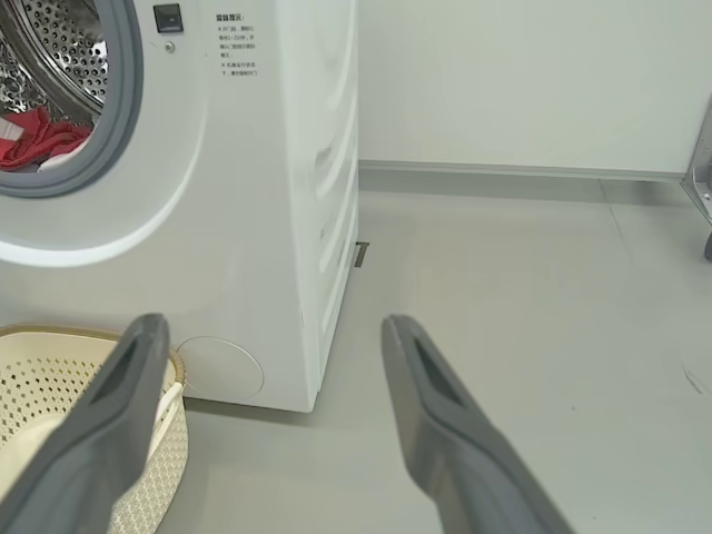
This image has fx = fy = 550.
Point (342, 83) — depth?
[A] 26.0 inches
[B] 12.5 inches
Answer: [A] 26.0 inches
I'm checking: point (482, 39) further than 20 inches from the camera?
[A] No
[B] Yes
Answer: [B] Yes
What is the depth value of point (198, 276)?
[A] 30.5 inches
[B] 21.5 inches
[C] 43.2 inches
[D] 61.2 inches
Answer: [B] 21.5 inches
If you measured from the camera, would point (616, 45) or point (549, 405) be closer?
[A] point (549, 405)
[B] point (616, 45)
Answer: [A] point (549, 405)
